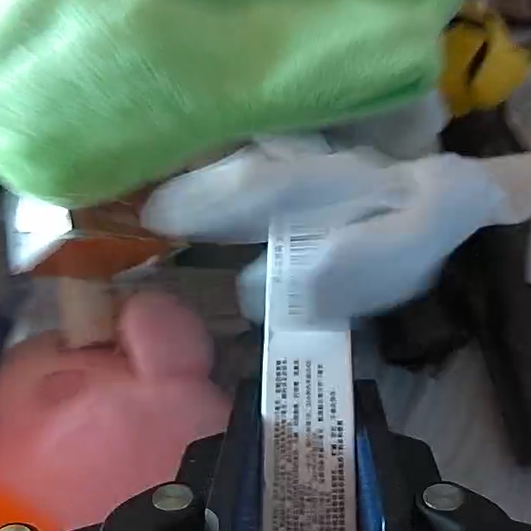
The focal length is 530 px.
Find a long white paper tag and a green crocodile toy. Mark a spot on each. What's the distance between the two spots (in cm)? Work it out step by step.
Long white paper tag: at (305, 443), depth ≈ 10.0 cm
Green crocodile toy: at (163, 14), depth ≈ 12.3 cm
Gap across the image ≈ 10.6 cm
Depth gap = 12.3 - 10.0 = 2.3 cm
Total distance = √(gap across the image² + depth gap²) = √(10.6² + 2.3²) = 10.8 cm
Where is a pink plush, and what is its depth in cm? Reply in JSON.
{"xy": [77, 409], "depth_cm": 13.1}
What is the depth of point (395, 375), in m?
0.201
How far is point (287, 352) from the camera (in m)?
0.113
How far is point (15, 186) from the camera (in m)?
0.111
